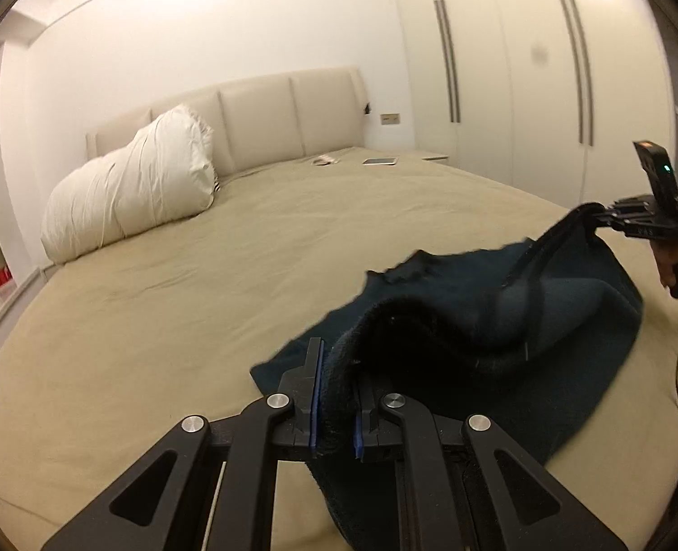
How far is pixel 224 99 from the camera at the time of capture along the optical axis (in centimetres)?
143.1

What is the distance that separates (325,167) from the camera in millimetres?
1430

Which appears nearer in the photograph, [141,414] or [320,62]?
[141,414]

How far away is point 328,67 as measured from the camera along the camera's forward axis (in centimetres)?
174.1

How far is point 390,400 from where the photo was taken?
0.079m

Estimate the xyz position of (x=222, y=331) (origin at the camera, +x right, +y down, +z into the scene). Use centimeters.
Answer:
(-18.0, 8.6, 40.3)

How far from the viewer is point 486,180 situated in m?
0.962

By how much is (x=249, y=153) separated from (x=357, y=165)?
753mm

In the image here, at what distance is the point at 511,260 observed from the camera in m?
0.418

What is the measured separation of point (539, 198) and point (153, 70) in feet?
7.537

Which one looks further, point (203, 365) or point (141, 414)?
point (203, 365)

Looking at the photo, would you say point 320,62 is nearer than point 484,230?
No

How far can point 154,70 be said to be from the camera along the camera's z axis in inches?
46.82

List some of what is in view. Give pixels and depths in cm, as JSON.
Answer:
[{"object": "bulky white rolled duvet", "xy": [131, 191], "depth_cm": 81.0}, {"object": "smooth khaki-beige sheet", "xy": [172, 299], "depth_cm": 49.4}]

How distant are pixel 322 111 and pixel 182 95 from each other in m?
0.994

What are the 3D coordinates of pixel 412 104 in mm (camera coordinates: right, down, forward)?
(673, -1568, 2173)

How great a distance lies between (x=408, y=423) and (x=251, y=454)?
42 mm

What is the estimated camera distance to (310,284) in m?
0.489
